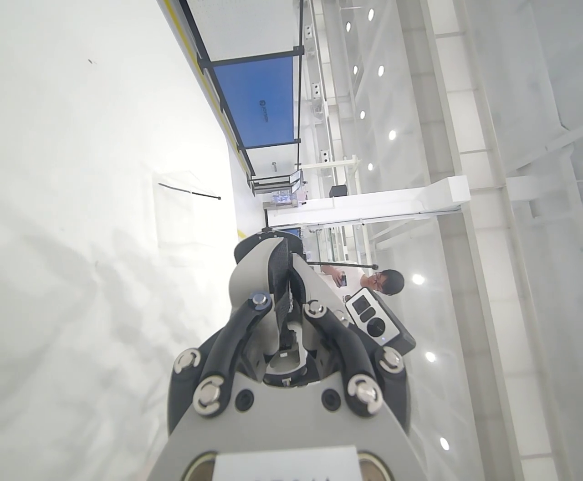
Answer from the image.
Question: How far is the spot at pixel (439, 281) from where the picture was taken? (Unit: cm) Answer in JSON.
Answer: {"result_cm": 313}

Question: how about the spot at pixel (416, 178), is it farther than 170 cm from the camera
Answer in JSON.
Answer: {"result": true}

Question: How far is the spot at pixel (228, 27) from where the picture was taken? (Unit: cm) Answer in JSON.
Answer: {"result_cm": 159}

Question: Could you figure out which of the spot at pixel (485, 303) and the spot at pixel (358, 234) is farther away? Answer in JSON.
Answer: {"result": "spot at pixel (358, 234)"}

